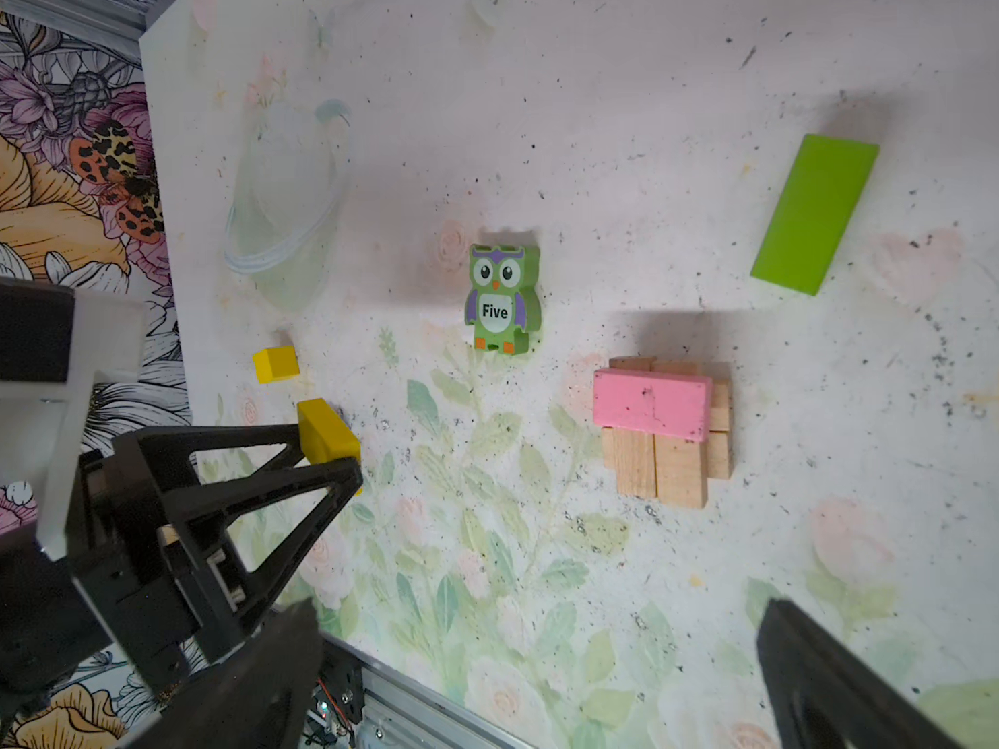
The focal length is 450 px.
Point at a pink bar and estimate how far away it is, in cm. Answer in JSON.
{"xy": [644, 402], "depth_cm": 23.5}
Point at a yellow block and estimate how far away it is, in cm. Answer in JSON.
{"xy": [330, 441], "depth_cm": 23.0}
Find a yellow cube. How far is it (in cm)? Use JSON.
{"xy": [276, 360], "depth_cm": 47.0}
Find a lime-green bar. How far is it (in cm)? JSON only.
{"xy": [832, 164], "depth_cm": 19.3}
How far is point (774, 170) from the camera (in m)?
0.231
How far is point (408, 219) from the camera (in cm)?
37.5
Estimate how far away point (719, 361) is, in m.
0.255
